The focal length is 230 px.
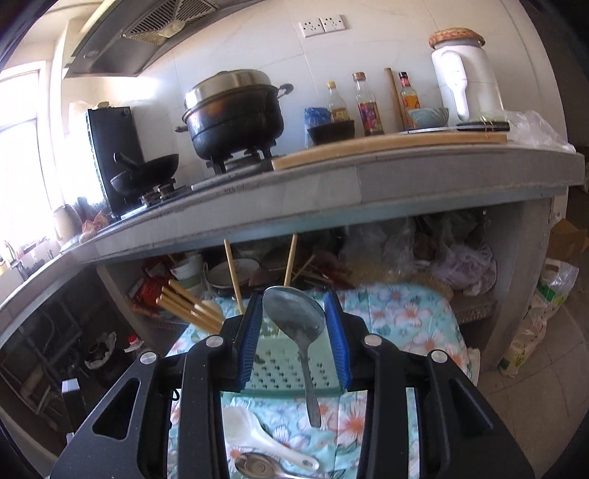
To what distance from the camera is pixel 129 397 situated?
1.87 inches

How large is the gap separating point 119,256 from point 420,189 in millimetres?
749

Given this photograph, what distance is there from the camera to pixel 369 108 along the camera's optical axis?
1.895 ft

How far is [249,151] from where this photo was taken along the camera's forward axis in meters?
0.586

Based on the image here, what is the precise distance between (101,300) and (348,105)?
5.944 feet

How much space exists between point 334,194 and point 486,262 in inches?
19.28

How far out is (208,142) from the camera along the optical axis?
0.509 metres

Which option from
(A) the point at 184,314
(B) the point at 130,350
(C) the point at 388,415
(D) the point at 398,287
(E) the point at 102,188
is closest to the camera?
(C) the point at 388,415

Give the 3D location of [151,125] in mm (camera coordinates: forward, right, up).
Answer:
(917, -750, 633)

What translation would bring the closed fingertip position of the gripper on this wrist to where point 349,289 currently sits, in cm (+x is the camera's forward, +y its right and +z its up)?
(36.3, 12.9, -6.6)

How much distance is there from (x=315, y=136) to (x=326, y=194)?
0.403 metres

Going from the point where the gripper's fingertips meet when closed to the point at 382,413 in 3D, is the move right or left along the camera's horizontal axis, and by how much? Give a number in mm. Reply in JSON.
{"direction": "right", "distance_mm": 23}

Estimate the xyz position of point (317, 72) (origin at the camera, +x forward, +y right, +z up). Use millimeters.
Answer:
(679, 98, 652)

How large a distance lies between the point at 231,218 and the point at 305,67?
71.8cm

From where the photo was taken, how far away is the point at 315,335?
4.71 inches

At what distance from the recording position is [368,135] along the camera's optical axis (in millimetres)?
624

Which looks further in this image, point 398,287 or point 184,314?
point 398,287

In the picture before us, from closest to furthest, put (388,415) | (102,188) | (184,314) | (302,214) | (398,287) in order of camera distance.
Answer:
(388,415) < (184,314) < (302,214) < (398,287) < (102,188)

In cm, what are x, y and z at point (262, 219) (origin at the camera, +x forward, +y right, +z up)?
(36.8, -4.8, 4.0)

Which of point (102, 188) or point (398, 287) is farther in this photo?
point (102, 188)

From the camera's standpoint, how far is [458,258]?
0.490 meters

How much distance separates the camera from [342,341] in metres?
0.080

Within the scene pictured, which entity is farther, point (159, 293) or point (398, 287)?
point (159, 293)

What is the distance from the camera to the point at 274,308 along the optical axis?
12.3 centimetres

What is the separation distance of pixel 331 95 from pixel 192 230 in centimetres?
65.5

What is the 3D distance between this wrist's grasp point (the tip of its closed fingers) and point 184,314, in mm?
165

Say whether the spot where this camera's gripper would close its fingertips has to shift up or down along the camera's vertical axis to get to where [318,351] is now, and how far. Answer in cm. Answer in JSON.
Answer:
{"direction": "down", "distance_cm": 8.8}
